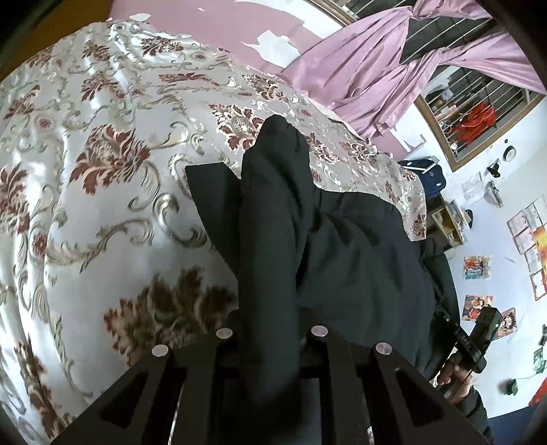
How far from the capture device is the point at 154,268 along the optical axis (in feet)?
0.585

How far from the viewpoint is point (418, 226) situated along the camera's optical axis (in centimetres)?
95.5

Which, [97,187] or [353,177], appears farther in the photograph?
[353,177]

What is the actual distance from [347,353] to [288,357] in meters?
0.022

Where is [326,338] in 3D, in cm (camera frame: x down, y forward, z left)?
(4.0, 7.5, -2.3)

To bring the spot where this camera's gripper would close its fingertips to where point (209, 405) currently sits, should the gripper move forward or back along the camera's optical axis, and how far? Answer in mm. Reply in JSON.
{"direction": "back", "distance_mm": 87}

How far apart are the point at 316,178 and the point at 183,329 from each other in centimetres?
40.3

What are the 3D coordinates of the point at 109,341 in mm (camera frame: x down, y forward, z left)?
(91, 129, 142)

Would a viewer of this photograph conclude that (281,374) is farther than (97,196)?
No

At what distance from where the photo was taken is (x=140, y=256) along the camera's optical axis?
6.89 inches

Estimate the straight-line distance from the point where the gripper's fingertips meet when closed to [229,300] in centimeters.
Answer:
9.9

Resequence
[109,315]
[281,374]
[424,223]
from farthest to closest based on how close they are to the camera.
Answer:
1. [424,223]
2. [109,315]
3. [281,374]

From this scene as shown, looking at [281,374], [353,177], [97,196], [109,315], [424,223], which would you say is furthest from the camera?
[424,223]

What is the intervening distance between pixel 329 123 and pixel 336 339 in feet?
3.084

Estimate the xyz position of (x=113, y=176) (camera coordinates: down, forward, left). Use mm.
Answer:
(-85, 223, 216)

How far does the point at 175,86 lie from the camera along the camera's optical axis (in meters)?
0.336

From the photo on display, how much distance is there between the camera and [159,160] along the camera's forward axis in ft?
0.731

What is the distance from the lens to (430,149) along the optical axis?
1.104 metres

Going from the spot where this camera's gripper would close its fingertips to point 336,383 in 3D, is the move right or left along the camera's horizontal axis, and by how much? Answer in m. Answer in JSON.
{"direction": "right", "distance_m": 0.021}

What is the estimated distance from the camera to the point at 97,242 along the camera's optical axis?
16.6 cm

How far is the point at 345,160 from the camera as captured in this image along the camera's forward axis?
0.658 meters

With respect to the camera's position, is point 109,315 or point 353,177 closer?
point 109,315

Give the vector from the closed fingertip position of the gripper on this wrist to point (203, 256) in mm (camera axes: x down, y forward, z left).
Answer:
(-16, 85, 71)

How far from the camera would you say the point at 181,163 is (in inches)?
9.37

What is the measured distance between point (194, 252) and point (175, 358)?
0.154 metres

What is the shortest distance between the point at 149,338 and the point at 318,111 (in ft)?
3.044

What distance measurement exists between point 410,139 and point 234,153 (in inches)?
53.30
